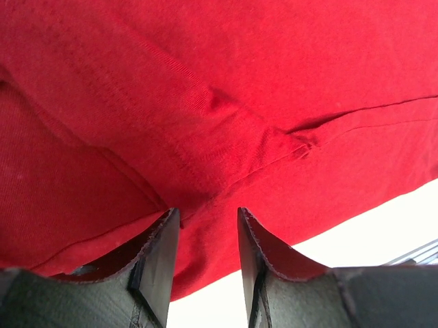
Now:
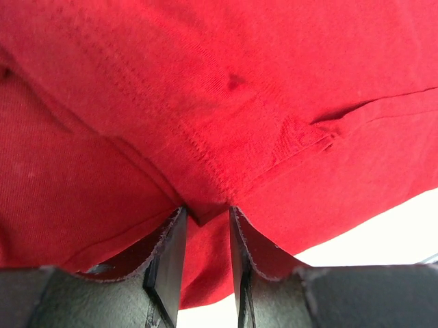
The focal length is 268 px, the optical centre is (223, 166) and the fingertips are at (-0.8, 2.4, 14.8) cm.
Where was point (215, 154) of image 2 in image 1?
[197, 162]
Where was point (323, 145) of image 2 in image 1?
[301, 153]
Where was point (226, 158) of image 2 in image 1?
[206, 166]
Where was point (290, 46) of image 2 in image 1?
[273, 62]
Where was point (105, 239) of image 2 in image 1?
[88, 238]
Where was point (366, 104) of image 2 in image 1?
[345, 114]
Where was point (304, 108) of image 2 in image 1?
[284, 119]
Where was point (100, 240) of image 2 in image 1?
[83, 240]
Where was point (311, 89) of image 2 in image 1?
[291, 101]
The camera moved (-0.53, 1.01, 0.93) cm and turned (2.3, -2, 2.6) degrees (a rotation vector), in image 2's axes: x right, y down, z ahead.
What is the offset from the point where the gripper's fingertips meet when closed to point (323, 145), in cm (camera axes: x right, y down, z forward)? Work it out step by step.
Same point in image 1: (301, 153)
Lens distortion: small
With the camera's turn undone = (301, 153) rotated by (-2.3, 2, -2.6) degrees = (311, 160)
Parallax in y = 160 − 145 = 15 px
Pixels from centre = 160 − 166 = -6 px
Depth = (focal length × move down − pixels from centre × move ahead) ÷ parallax = (268 × 1.01 − (-6) × 0.93) ÷ 15 = (270.68 − (-5.58)) ÷ 15 = 276.26 ÷ 15 = 18.4 cm
Right of the camera = (x − centre x) × depth ÷ focal length = (323 − 223) × 18.4 ÷ 268 = 6.9 cm
Down from the camera = (y − centre y) × depth ÷ focal length = (145 − 166) × 18.4 ÷ 268 = -1.4 cm
From the fingertips = (right, down, depth) − fingertips = (6.9, -1.4, 18.4) − (-0.8, 2.4, 14.8) = (7.7, -3.8, 3.6) cm
Is that point where the fingertips would close? no
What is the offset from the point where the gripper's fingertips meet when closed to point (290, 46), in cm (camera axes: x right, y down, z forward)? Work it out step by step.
Same point in image 1: (273, 62)
Lens distortion: small
With the camera's turn undone = (273, 62) rotated by (-2.3, 2, -2.6) degrees = (277, 71)
Parallax in y = 71 − 46 = 25 px
Pixels from centre = 71 − 166 = -95 px
Depth = (focal length × move down − pixels from centre × move ahead) ÷ parallax = (268 × 1.01 − (-95) × 0.93) ÷ 25 = (270.68 − (-88.35)) ÷ 25 = 359.03 ÷ 25 = 14.4 cm
Right of the camera = (x − centre x) × depth ÷ focal length = (290 − 223) × 14.4 ÷ 268 = 3.6 cm
Down from the camera = (y − centre y) × depth ÷ focal length = (46 − 166) × 14.4 ÷ 268 = -6.4 cm
From the fingertips = (right, down, depth) − fingertips = (3.6, -6.4, 14.4) − (-0.8, 2.4, 14.8) = (4.4, -8.8, -0.4) cm
Is that point where the fingertips would close? no
